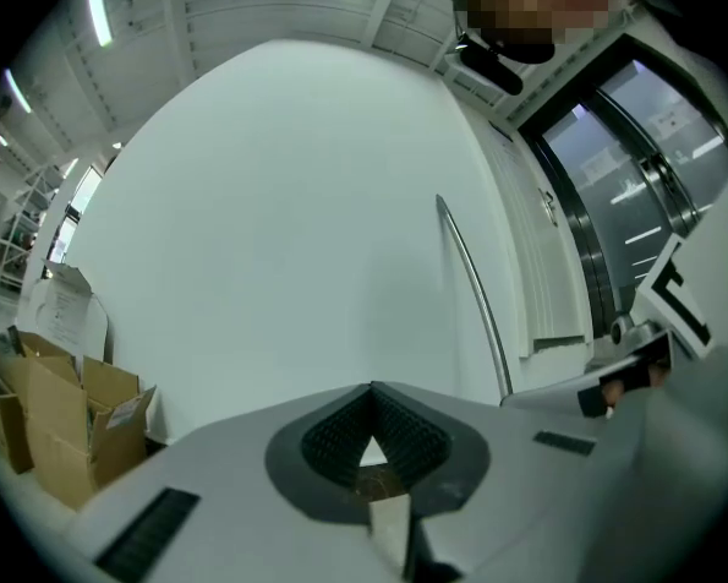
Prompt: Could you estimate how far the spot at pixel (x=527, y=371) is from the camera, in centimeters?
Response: 47.3 centimeters

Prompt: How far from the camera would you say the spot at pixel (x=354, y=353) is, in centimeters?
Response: 33.0 centimeters

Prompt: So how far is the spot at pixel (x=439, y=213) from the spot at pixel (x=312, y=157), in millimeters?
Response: 374 millimeters

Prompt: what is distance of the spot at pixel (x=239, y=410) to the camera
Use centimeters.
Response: 25.1 centimeters

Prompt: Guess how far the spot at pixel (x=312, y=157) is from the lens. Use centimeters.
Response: 40.2 centimeters

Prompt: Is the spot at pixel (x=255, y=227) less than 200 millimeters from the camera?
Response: no

